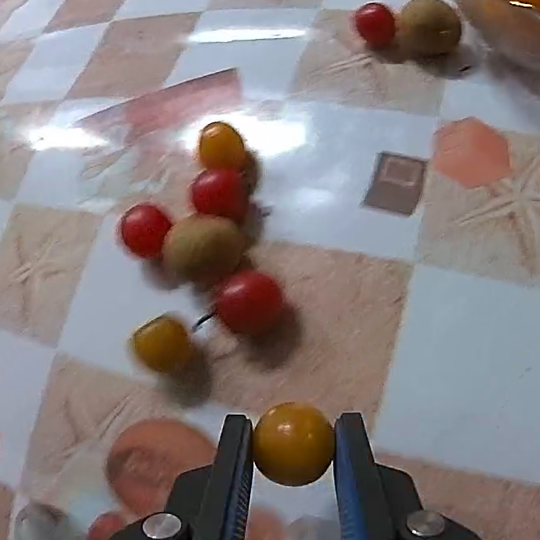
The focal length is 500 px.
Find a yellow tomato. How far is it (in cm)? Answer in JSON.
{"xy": [293, 443], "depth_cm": 11.1}
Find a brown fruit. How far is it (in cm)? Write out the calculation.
Location: (206, 247)
Opposite edges: (166, 236), (242, 265)
Size in pixels = sqrt((242 - 166)**2 + (265 - 236)**2) = 81 px
True size ~ 2.8 cm
Depth = focal length * true size / size in pixels = 500 * 2.8 / 81 = 17.3 cm
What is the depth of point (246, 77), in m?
0.210
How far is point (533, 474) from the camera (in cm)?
13.7
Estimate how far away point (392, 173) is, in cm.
17.8
